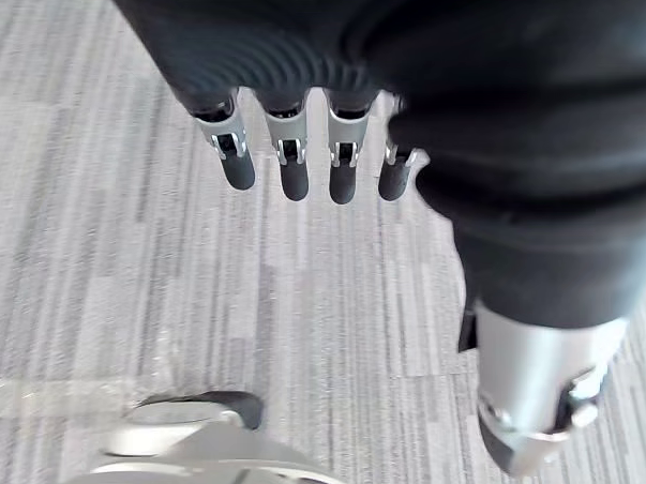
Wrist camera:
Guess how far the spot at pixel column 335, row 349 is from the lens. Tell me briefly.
Estimated at 62.8 centimetres.
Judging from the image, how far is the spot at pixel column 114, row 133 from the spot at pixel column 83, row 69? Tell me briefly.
roughly 14.7 centimetres
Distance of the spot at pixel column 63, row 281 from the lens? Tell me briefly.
52.8 centimetres from the camera.
